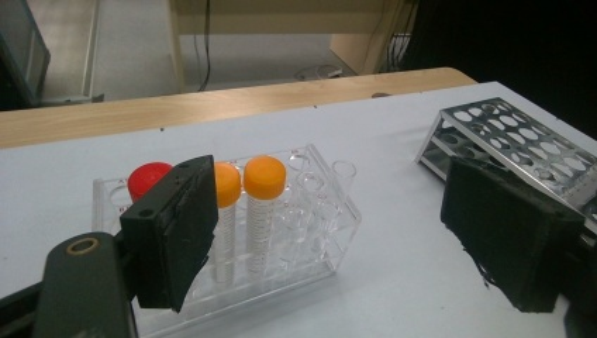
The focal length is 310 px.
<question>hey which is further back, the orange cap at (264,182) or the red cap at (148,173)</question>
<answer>The orange cap</answer>
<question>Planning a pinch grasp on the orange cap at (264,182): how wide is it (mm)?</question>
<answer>20 mm</answer>
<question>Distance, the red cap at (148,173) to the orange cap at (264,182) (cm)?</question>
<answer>5.1 cm</answer>
